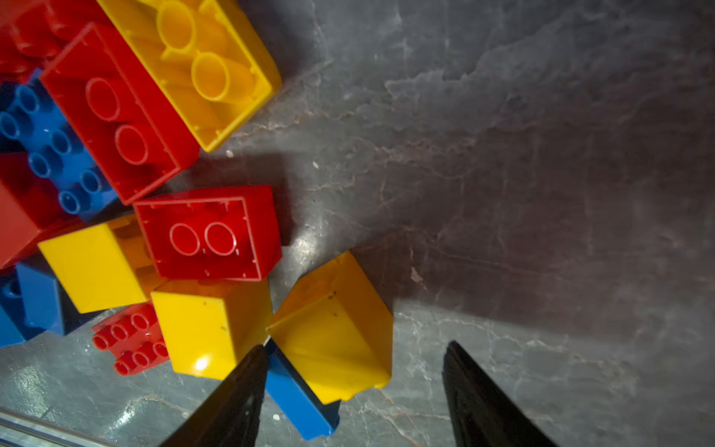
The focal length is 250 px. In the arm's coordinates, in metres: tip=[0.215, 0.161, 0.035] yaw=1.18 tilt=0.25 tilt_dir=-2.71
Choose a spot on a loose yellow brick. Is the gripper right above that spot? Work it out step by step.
Loose yellow brick: pixel (332, 328)
Where the gripper would land: (354, 362)
Error right in the image ≈ -0.007 m
Error up in the image ≈ 0.015 m
Image right, in the arm's axes = (cos(yaw), sin(yaw)) = (cos(1.18), sin(1.18)) = (0.381, 0.925)
Image up, in the arm's axes = (-sin(yaw), cos(yaw)) = (-0.925, 0.381)
Move = error right * image right + error up * image up = -0.007 * (0.381, 0.925) + 0.015 * (-0.925, 0.381) = (-0.017, -0.001) m
New position = tip + move = (0.215, 0.161) + (-0.017, -0.001) = (0.198, 0.160) m
Length of the move = sqrt((-0.017)^2 + (-0.001)^2) = 0.017 m
Lined up (within 0.02 m)? 0.017 < 0.02, so yes
